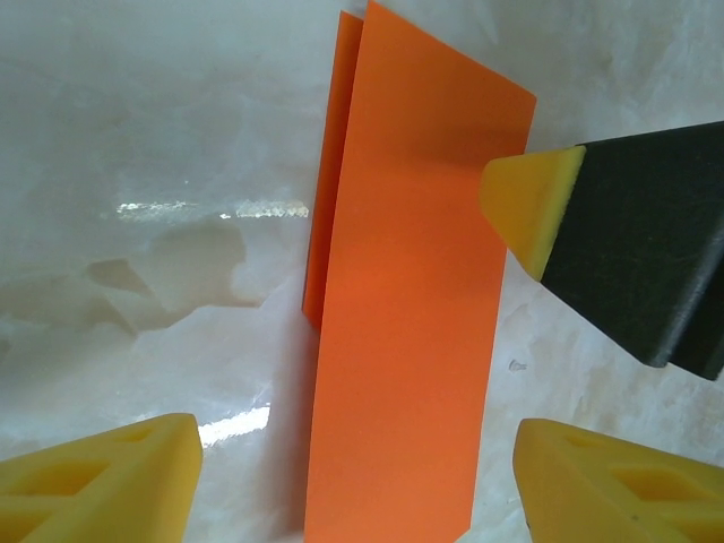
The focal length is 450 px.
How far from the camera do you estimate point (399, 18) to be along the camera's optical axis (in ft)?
0.474

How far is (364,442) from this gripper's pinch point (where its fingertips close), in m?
0.079

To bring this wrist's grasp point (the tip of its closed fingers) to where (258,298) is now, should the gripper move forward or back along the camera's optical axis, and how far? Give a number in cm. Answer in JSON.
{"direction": "forward", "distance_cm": 4.1}

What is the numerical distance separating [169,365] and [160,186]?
0.049 meters

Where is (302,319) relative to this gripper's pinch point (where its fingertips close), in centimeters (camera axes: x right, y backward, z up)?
(-1.8, -5.2, 2.0)

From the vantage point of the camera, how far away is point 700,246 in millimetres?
83

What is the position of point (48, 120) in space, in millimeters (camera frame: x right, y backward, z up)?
(-69, -99, 35)

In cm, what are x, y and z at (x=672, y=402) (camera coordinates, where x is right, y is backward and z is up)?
(24.4, -33.8, -9.7)

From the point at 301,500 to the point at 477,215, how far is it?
127 millimetres

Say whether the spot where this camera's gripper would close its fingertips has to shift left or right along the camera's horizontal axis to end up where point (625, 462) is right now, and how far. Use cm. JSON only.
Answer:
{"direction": "right", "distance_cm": 4.2}

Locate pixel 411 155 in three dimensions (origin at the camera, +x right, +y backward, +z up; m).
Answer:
(0.020, -0.156, 0.042)

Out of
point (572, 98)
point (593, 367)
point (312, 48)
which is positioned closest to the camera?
point (312, 48)

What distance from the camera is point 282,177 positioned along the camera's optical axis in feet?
0.436

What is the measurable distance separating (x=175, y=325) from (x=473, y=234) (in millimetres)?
117

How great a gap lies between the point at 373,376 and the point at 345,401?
0.55 inches

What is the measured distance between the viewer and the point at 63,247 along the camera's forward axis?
10.5cm

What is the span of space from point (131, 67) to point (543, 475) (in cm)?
12.7

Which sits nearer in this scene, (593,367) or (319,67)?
(319,67)

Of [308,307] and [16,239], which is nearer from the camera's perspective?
[16,239]

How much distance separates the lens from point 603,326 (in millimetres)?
98

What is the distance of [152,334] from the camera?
120 millimetres

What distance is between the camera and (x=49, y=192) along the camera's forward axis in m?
0.102

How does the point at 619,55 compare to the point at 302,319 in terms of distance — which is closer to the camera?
the point at 302,319

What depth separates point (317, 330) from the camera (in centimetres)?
14.9

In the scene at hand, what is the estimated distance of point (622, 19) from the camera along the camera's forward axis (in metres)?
0.216

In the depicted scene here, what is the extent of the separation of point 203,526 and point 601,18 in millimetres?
267

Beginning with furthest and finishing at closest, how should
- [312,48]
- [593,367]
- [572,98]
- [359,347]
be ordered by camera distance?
[593,367] > [572,98] > [359,347] > [312,48]
